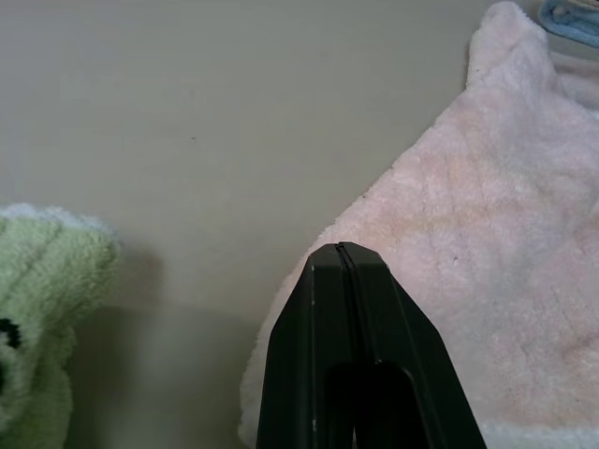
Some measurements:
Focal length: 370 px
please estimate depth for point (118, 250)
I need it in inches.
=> 4.2 in from the camera.
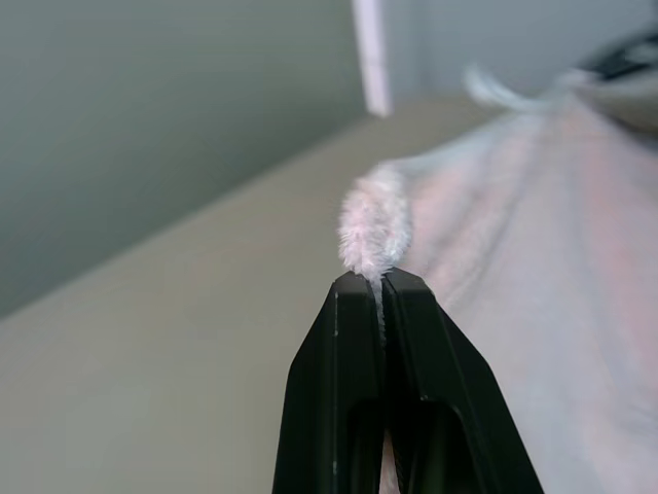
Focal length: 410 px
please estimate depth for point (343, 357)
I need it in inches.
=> 2.5 in from the camera.
